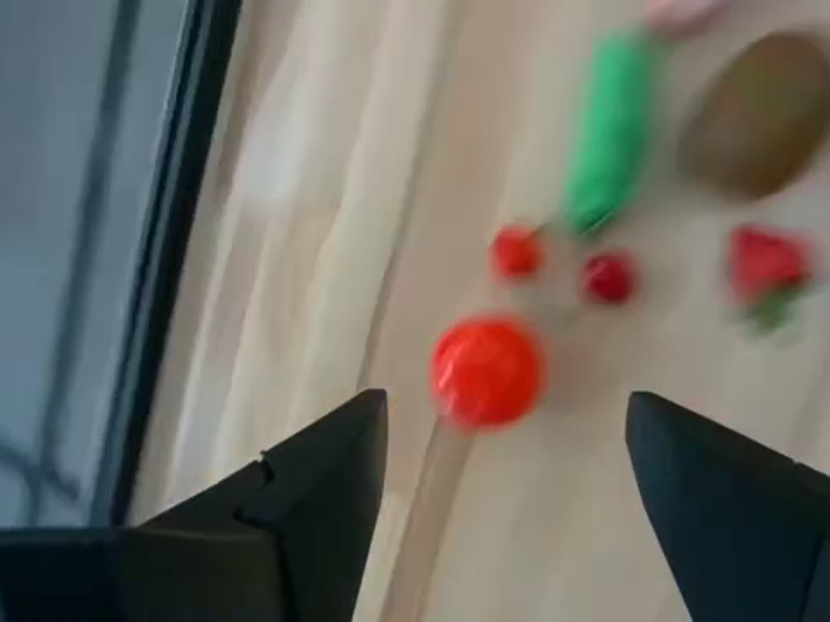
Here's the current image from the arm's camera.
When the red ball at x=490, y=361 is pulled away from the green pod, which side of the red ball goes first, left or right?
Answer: left
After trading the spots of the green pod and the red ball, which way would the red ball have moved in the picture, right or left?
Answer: right
